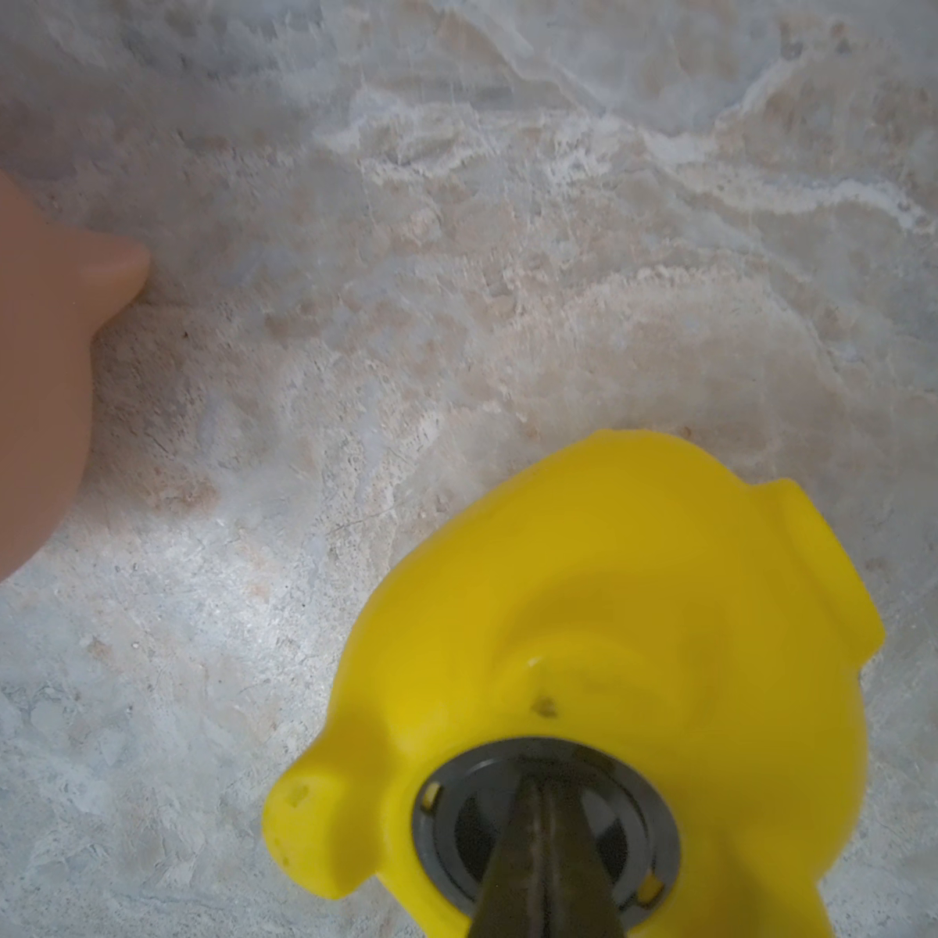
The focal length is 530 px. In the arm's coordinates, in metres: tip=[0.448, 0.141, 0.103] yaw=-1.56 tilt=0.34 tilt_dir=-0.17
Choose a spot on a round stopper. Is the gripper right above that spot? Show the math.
Round stopper: at (455, 828)
Spot straight below the gripper: (527, 615)
Gap right in the image ~ -0.015 m
Gap up in the image ~ -0.004 m
Image right, in the arm's axes = (cos(yaw), sin(yaw)) = (cos(-1.56), sin(-1.56)) = (0.011, -1.000)
Image up, in the arm's axes = (-sin(yaw), cos(yaw)) = (1.000, 0.011)
Move = gap right * image right + gap up * image up = -0.015 * (0.011, -1.000) + (-0.004) * (1.000, 0.011) = (-0.004, 0.015) m
Target = tip + move = (0.448, 0.141) + (-0.004, 0.015) = (0.444, 0.156) m
Length of the move = sqrt((-0.004)**2 + 0.015**2) = 0.016 m
Lined up (within 0.02 m)? 0.016 < 0.02, so yes
